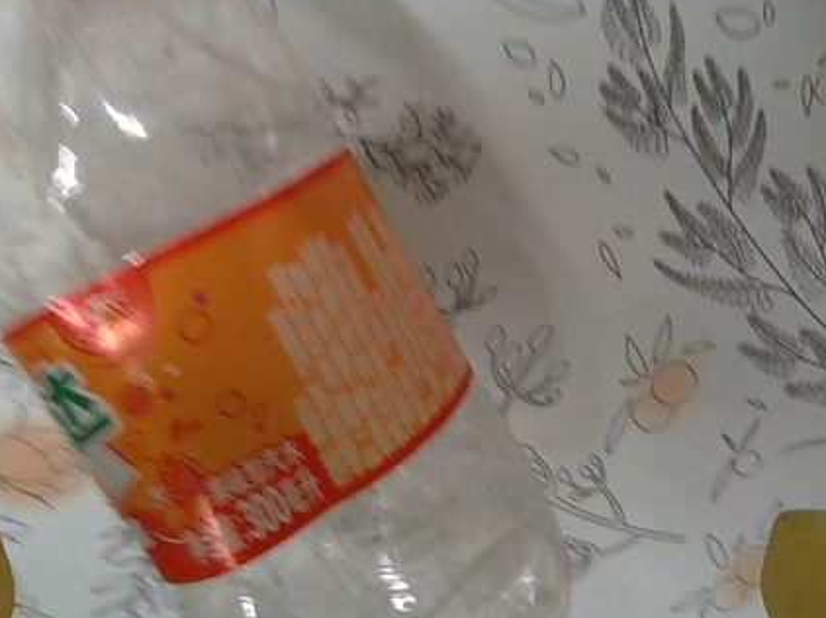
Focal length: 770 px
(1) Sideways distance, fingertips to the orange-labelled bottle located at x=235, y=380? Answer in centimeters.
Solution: 1.9 to the left
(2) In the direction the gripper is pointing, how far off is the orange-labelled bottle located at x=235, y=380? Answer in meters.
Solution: 0.012
